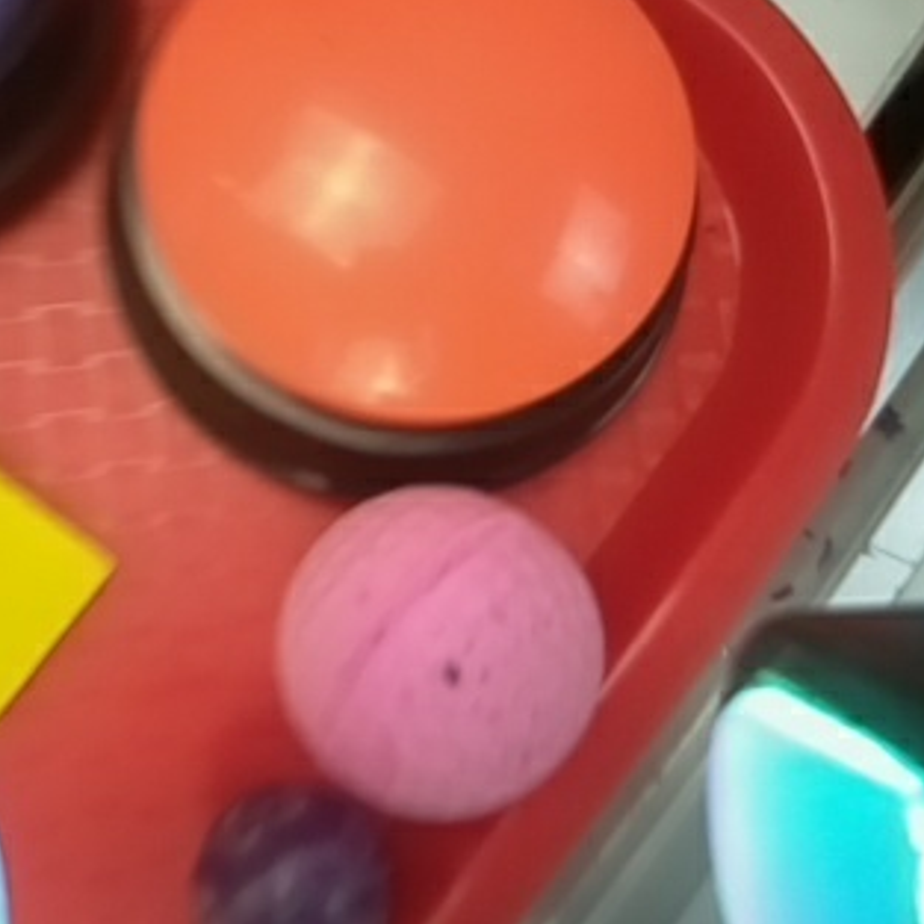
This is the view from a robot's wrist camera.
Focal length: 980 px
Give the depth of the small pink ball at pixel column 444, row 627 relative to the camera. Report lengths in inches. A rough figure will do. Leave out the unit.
4
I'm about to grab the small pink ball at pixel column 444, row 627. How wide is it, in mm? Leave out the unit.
39
